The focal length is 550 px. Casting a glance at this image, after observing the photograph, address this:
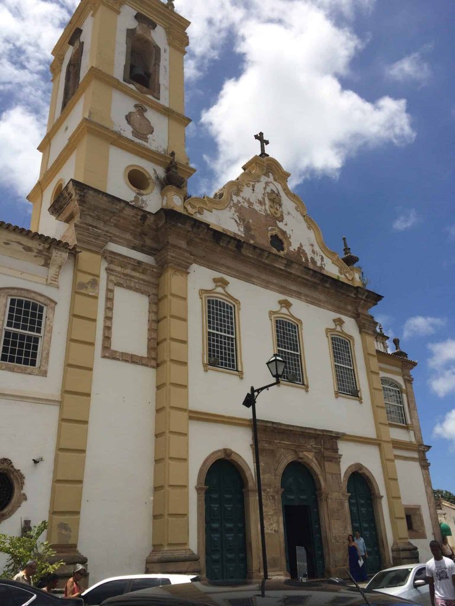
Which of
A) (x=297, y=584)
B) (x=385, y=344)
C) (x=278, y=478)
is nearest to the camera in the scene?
(x=297, y=584)

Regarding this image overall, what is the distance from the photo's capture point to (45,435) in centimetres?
1202

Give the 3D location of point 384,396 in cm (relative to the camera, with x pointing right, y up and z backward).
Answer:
(645, -387, -2270)

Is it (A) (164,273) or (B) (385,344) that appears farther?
(B) (385,344)

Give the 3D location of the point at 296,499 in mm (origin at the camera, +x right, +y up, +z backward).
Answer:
(1982, -5640, -15836)

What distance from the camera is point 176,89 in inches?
797

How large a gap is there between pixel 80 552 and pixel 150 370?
15.1ft

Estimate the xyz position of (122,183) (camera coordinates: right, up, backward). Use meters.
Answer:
(-3.13, 3.59, -16.50)

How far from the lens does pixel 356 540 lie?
52.4 feet

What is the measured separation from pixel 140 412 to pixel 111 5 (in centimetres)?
1440

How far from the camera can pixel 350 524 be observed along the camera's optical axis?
1659 centimetres

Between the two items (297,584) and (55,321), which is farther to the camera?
(55,321)

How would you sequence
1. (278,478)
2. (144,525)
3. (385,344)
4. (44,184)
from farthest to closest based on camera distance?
1. (385,344)
2. (44,184)
3. (278,478)
4. (144,525)

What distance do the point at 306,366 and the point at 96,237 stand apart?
786cm

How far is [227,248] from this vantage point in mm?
17219

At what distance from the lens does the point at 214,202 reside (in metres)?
17.9

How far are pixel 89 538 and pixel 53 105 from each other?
1629cm

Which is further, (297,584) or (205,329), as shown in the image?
(205,329)

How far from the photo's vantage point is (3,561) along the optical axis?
10.6 meters

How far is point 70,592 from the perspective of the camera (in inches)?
373

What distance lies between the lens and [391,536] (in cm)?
1767

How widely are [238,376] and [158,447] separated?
3339 mm

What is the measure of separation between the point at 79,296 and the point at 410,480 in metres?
14.6
